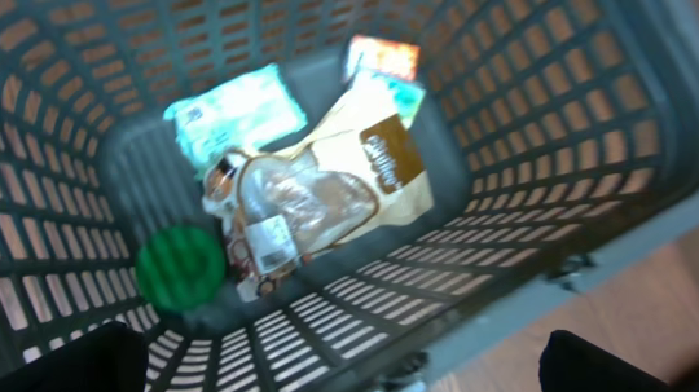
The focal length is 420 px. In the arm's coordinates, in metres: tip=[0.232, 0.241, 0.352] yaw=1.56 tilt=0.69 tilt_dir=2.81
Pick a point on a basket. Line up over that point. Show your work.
Basket: pixel (532, 161)
Spot straight below the gripper: (255, 296)
Offset right in the image: about 0.235 m
Offset up in the image: about 0.123 m
Image right, in the arm's axes = (cos(yaw), sin(yaw)) = (cos(1.56), sin(1.56)) = (0.011, 1.000)
Image up, in the arm's axes = (-sin(yaw), cos(yaw)) = (-1.000, 0.011)
Move = offset right * image right + offset up * image up = 0.235 * (0.011, 1.000) + 0.123 * (-1.000, 0.011) = (-0.120, 0.236) m
Goal = tip + move = (0.232, 0.241) + (-0.120, 0.236) = (0.112, 0.477) m
Distance to move = sqrt((-0.120)^2 + 0.236^2) = 0.265 m
Already lined up (within 0.02 m)? 0.265 >= 0.02, so no
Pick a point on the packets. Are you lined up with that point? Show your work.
Packets: pixel (326, 188)
Spot straight below the gripper: (255, 296)
Offset right in the image: about 0.059 m
Offset up in the image: about 0.101 m
Image right, in the arm's axes = (cos(yaw), sin(yaw)) = (cos(1.56), sin(1.56)) = (0.011, 1.000)
Image up, in the arm's axes = (-sin(yaw), cos(yaw)) = (-1.000, 0.011)
Move = offset right * image right + offset up * image up = 0.059 * (0.011, 1.000) + 0.101 * (-1.000, 0.011) = (-0.100, 0.060) m
Goal = tip + move = (0.232, 0.241) + (-0.100, 0.060) = (0.132, 0.301) m
Distance to move = sqrt((-0.100)^2 + 0.060^2) = 0.117 m
Lined up (within 0.02 m)? 0.117 >= 0.02, so no
